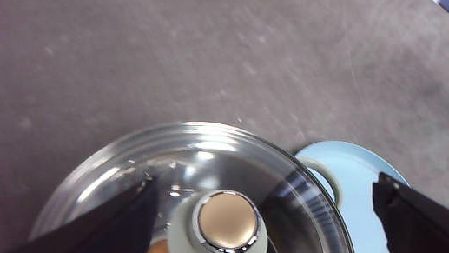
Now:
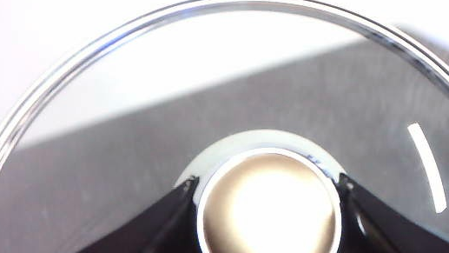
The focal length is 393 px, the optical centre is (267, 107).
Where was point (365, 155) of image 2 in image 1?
[318, 70]
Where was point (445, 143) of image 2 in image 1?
[397, 74]
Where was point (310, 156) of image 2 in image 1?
moved
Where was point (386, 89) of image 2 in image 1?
[349, 7]
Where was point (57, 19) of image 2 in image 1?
out of view
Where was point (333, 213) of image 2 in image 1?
moved
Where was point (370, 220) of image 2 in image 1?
on the gripper
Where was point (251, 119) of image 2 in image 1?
[201, 5]
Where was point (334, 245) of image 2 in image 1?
moved
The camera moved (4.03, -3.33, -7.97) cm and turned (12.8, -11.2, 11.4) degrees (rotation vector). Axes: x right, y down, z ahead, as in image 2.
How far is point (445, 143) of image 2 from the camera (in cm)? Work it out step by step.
Match in image 1: (397, 74)
Lens distortion: small
Without the rotation = (397, 74) rotated by (-12.8, 11.2, -11.4) degrees = (488, 127)
Parallax in x = 488 - 445 = 43 px
Pixels from centre = 488 - 267 = 221 px
Depth = (focal length * move right - pixels from centre * move ahead) / parallax = (393 * 4.03 - 221 * (-7.97)) / 43 = (1583.79 - (-1761.37)) / 43 = 3345.16 / 43 = 77.8 cm
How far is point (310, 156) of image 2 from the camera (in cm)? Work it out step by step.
Match in image 1: it moved, so can't triangulate
Depth ~ 10.4 cm
